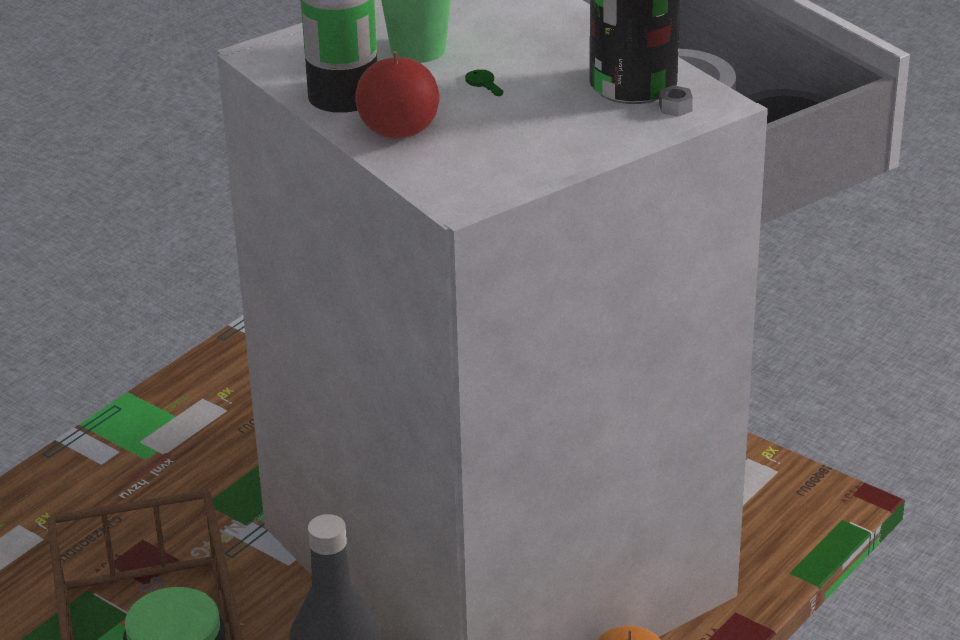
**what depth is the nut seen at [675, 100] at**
about 1.78 m

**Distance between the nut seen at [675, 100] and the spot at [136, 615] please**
about 0.65 m

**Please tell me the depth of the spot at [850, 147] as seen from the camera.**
about 1.92 m

